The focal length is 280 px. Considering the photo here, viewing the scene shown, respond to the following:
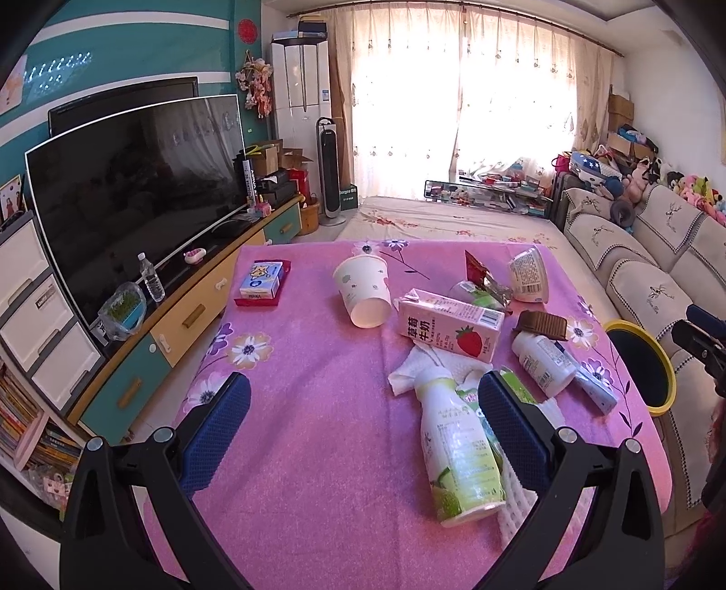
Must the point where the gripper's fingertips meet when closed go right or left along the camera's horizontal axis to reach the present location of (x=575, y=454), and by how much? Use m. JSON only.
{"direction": "right", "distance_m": 0.058}

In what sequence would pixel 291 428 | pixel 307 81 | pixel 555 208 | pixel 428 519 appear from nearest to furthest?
1. pixel 428 519
2. pixel 291 428
3. pixel 307 81
4. pixel 555 208

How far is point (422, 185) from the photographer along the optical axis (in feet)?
8.725

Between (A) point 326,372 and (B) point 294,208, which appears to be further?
(B) point 294,208

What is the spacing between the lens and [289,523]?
0.569ft

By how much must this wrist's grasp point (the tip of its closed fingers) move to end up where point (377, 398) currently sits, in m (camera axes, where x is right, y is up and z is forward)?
(0.018, -0.070, 0.149)

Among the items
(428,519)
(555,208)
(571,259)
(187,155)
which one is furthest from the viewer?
(555,208)

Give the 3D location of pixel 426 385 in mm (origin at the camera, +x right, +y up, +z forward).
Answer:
(63, -83, 251)

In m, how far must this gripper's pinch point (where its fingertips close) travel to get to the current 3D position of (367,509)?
0.154

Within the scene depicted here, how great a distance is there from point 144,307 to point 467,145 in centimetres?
293.8

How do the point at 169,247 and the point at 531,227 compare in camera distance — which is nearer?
the point at 169,247

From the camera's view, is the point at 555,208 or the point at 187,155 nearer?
the point at 187,155

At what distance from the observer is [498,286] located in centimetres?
35.2

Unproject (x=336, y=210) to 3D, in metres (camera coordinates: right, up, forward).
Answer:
(-0.219, 0.808, 2.476)

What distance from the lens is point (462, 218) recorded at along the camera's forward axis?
6.799 ft

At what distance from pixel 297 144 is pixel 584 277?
2483mm

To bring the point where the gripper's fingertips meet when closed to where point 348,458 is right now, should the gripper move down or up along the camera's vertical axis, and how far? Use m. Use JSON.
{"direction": "down", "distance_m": 0.112}

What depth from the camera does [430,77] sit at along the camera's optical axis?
2005mm

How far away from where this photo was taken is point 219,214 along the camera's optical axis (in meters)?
1.632

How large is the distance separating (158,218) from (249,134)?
1235 millimetres

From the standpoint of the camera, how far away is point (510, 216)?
2.137 meters

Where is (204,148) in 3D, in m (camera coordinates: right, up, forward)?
(-0.968, 0.934, 1.357)

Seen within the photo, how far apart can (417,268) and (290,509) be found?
15.91 inches

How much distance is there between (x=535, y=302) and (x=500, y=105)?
269.6cm

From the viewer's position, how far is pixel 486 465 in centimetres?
16.4

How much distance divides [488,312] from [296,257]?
344 mm

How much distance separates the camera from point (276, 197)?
183.7 cm
